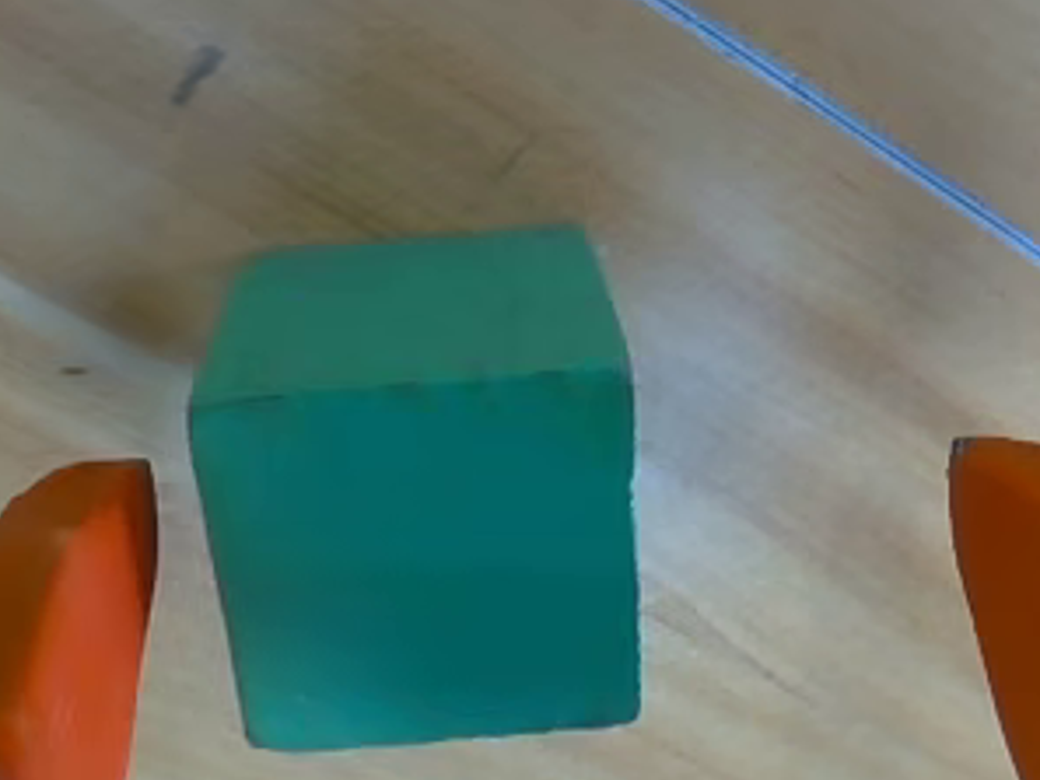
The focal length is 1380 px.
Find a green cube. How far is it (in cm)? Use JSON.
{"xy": [414, 414], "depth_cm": 12.4}
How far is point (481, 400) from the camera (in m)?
0.123
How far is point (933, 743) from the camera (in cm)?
19.3
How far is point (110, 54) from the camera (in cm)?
14.8
